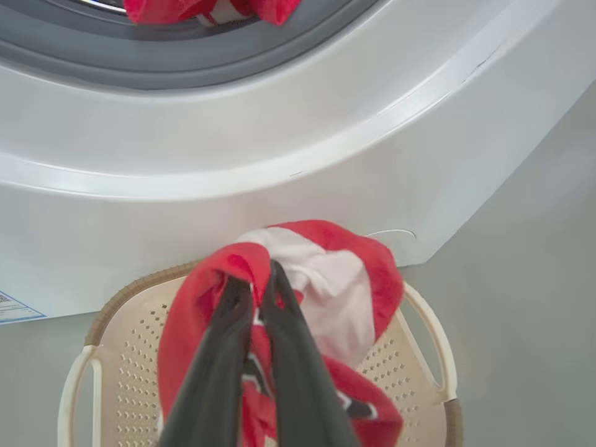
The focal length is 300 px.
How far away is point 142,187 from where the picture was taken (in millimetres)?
227

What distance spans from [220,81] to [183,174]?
0.079m

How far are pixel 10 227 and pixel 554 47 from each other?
40.4cm

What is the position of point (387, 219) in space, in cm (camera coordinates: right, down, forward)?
(9.4, -0.3, 33.5)

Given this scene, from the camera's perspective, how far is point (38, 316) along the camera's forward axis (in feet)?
1.109

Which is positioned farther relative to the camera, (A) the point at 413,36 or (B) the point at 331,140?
(B) the point at 331,140

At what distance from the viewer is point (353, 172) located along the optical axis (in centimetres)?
25.9

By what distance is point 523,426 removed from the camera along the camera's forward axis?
1.244 feet

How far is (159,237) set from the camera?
10.52 inches

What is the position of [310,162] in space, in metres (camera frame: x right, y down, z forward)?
(0.010, -0.047, 0.246)

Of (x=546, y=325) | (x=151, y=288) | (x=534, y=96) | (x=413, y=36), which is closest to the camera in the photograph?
(x=413, y=36)

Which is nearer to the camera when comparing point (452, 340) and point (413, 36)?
point (413, 36)

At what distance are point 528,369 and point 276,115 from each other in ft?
1.558

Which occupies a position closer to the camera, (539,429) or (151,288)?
(151,288)

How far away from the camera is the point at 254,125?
0.723 feet

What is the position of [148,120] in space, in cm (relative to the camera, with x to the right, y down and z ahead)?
(-9.9, -6.9, 19.6)

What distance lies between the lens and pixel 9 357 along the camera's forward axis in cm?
33.8

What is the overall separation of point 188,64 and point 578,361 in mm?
605

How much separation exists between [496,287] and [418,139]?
367mm

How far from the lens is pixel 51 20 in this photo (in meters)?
0.152

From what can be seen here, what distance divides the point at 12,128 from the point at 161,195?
10.1 centimetres

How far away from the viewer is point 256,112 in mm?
212

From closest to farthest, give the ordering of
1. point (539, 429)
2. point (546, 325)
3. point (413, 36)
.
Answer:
point (413, 36), point (539, 429), point (546, 325)
